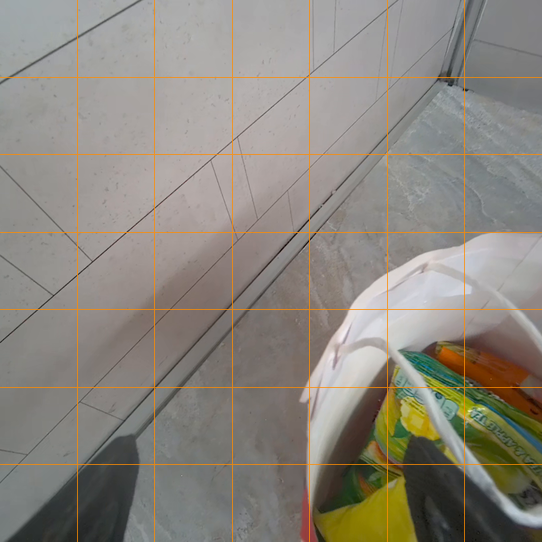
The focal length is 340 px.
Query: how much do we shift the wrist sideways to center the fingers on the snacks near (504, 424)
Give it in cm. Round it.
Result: right: 16 cm
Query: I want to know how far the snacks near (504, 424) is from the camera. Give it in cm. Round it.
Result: 22 cm
